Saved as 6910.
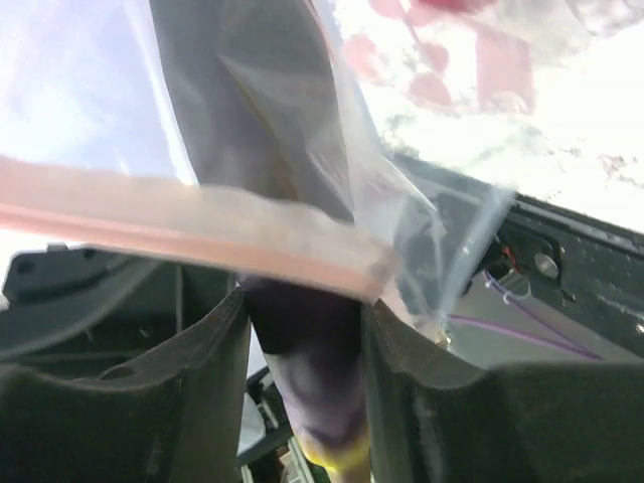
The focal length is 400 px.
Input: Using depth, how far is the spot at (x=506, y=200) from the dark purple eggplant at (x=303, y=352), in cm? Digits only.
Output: 38.1
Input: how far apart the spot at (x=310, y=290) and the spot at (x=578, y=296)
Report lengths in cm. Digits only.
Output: 40.2
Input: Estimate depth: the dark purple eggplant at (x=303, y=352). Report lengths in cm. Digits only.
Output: 13.2
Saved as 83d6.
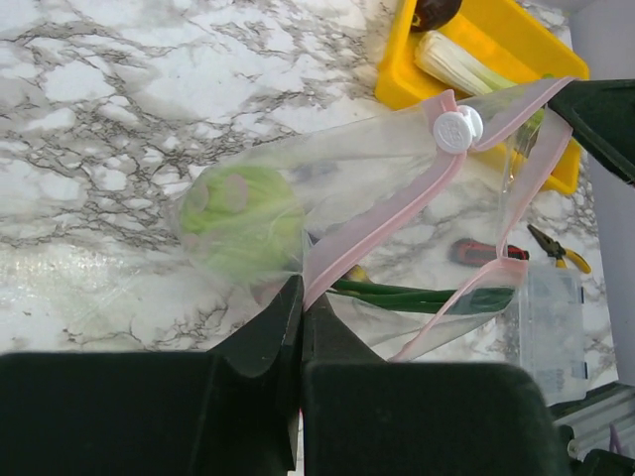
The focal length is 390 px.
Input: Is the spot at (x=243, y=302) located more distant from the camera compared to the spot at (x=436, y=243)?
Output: No.
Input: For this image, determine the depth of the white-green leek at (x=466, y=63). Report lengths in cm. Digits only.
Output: 55.0
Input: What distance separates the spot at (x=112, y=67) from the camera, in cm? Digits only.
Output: 38.5
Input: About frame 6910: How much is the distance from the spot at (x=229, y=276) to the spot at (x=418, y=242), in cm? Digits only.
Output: 34.4
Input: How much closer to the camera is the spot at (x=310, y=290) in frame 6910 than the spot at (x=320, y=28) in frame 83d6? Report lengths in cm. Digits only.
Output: 37.7
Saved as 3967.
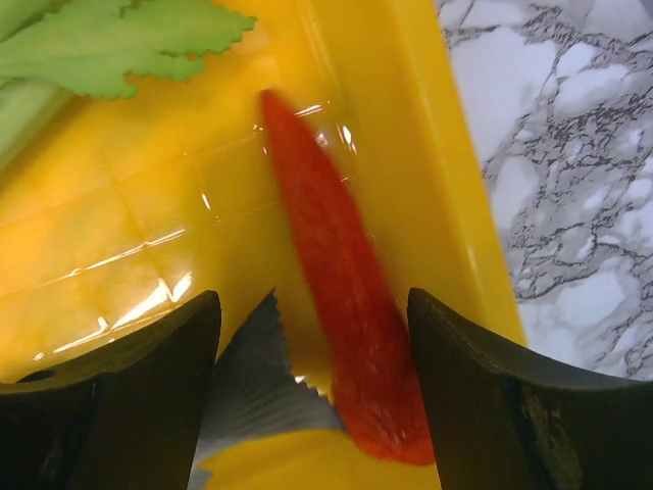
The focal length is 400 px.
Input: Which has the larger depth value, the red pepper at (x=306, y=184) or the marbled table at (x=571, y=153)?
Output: marbled table
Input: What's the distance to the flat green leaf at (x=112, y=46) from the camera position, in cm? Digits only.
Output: 11.4
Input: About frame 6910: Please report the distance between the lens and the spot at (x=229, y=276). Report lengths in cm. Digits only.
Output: 17.5
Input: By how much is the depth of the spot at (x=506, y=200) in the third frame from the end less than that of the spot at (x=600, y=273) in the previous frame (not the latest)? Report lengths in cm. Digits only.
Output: 28.5
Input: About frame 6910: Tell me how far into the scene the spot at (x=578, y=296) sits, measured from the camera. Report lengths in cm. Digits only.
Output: 41.5
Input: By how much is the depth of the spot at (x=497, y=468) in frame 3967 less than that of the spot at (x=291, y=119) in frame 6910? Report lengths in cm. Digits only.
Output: 4.9
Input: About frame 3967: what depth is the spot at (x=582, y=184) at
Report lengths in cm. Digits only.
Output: 17.0
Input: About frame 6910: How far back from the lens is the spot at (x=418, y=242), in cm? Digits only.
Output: 48.1
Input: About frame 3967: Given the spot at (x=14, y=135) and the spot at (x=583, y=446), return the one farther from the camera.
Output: spot at (x=14, y=135)
